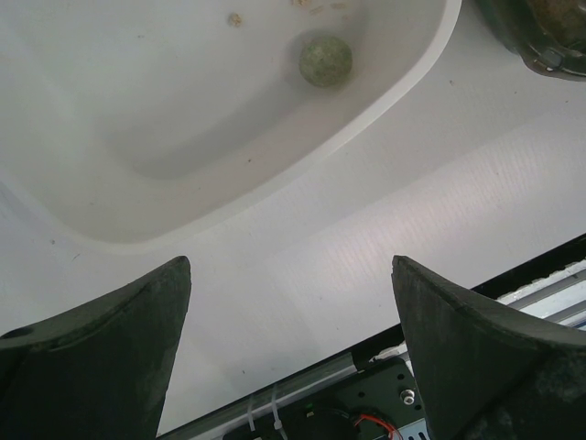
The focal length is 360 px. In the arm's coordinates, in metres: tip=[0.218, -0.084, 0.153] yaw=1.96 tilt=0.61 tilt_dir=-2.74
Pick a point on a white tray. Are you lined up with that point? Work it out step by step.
White tray: at (137, 110)
Where the gripper would land if lowered vertically: (294, 198)
Offset right in the picture ≈ -0.117 m
Offset up in the picture ≈ 0.068 m
Picture right, in the arm's axes = (cos(yaw), sin(yaw)) = (cos(1.96), sin(1.96)) = (-0.379, 0.925)
Picture up, in the arm's axes = (-sin(yaw), cos(yaw)) = (-0.925, -0.379)
Move = offset right * picture right + offset up * picture up = -0.117 * (-0.379, 0.925) + 0.068 * (-0.925, -0.379) = (-0.019, -0.134) m
New position = tip + move = (0.218, -0.084) + (-0.019, -0.134) = (0.199, -0.218) m
Distance to move = sqrt((-0.019)^2 + (-0.134)^2) = 0.135 m
Lined up (within 0.02 m)? 0.135 >= 0.02, so no
